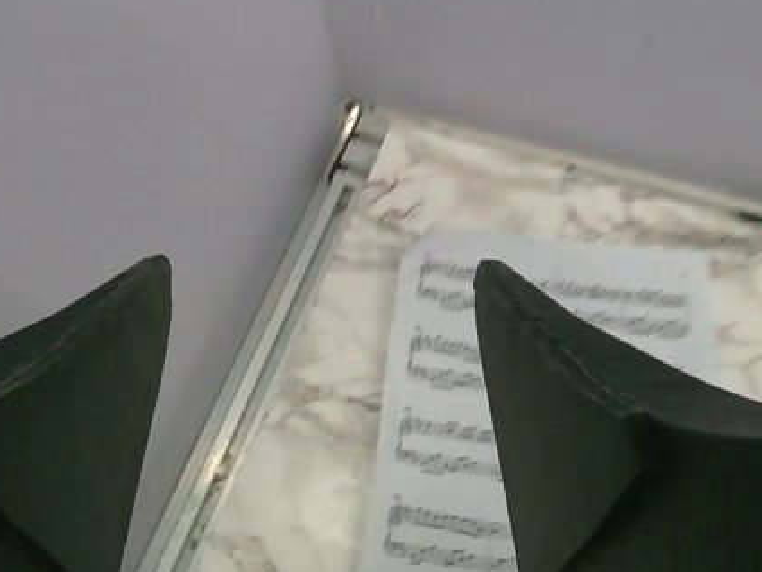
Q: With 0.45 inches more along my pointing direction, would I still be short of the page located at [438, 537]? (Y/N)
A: Y
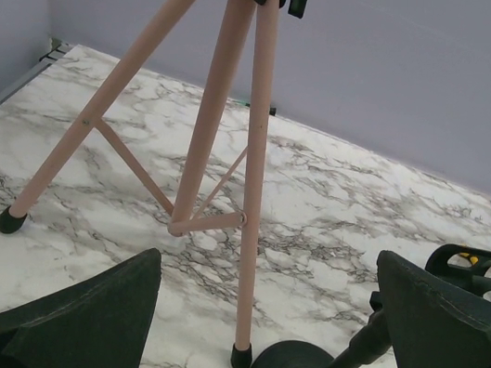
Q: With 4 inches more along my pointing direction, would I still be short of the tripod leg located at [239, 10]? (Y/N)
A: Y
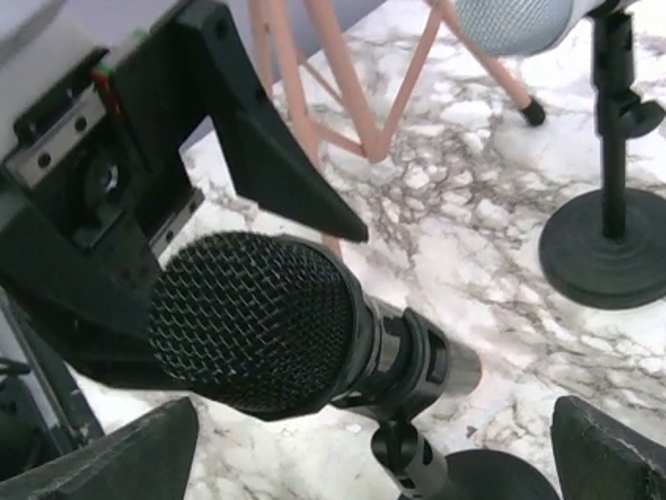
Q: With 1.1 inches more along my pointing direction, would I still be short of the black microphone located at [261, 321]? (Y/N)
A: N
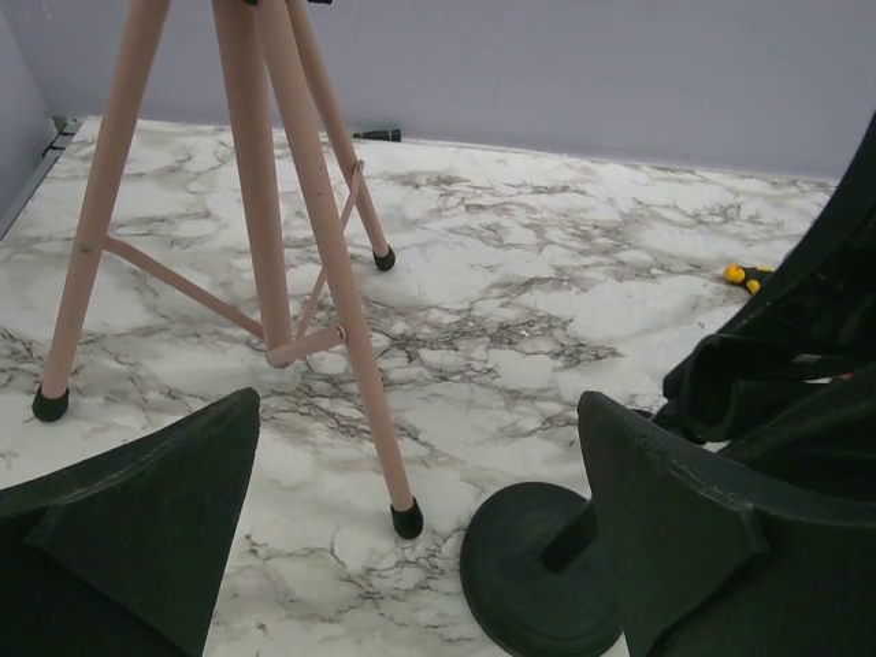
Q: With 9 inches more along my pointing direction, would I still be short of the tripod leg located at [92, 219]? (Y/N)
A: N
